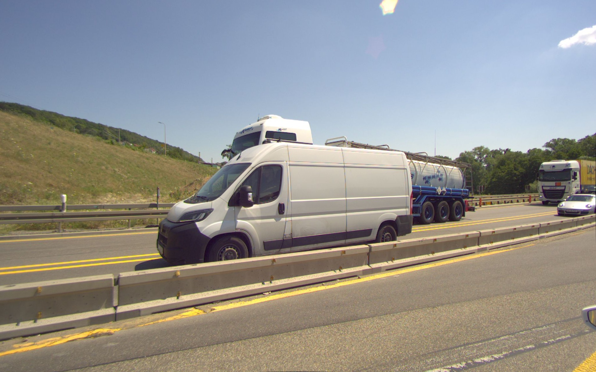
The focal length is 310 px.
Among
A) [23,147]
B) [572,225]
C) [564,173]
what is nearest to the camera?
[572,225]

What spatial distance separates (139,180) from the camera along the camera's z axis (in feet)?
115

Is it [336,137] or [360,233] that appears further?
[336,137]

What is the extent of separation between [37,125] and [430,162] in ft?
117

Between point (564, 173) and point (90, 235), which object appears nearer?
point (90, 235)

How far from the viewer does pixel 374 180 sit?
23.9 feet

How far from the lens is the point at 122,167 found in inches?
1394

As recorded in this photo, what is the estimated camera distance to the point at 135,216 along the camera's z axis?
11.0m

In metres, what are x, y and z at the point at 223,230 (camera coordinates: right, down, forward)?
(-1.34, 0.70, 5.30)

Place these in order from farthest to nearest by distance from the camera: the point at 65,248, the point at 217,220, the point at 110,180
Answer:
the point at 110,180 → the point at 65,248 → the point at 217,220

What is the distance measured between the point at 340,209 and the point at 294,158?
1.53m

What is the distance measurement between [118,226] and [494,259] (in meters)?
12.2

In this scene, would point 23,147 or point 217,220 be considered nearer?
point 217,220

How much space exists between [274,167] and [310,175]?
2.59ft

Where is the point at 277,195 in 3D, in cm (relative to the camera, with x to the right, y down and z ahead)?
(-43, 13, 592)

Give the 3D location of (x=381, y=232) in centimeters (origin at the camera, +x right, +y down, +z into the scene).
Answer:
(199, 104, 742)

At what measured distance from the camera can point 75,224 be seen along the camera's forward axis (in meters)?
11.7

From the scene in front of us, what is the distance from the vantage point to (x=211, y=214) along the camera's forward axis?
18.1 ft

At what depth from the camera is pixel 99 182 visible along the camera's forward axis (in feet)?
79.4

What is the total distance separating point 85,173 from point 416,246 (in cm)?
2629

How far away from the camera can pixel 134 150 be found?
51427 mm

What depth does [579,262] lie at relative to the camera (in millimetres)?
6390

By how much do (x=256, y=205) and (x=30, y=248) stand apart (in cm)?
598
